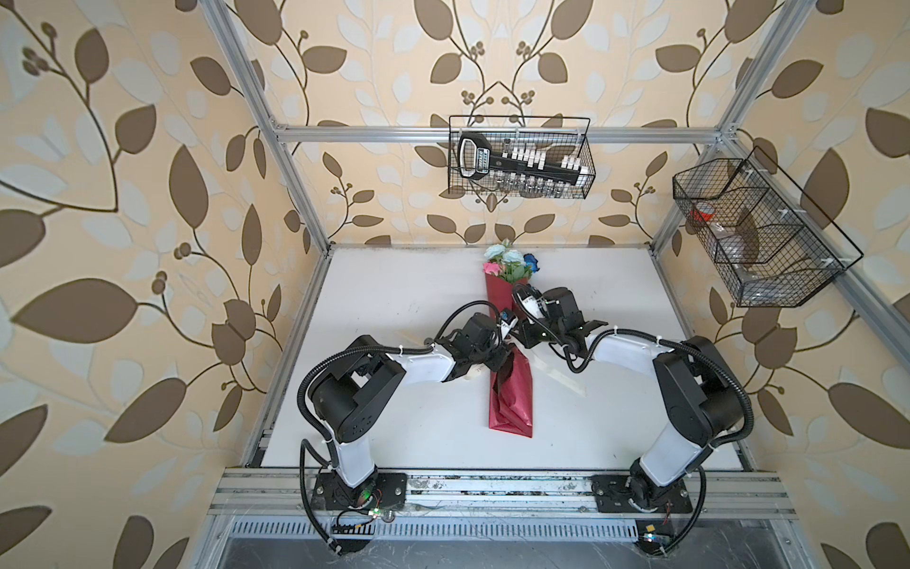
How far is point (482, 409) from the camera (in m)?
0.867
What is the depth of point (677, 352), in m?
0.516
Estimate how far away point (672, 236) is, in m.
1.194
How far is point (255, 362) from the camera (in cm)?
88.3
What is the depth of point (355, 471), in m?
0.614
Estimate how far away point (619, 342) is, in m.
0.605
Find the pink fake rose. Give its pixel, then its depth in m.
(491, 268), 1.092 m
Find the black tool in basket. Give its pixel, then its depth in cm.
(477, 160), 87.9 cm
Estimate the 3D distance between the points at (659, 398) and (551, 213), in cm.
75.7
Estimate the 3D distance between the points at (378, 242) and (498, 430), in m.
0.772
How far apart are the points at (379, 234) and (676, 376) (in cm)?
101.1
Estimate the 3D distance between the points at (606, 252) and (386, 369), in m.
0.973
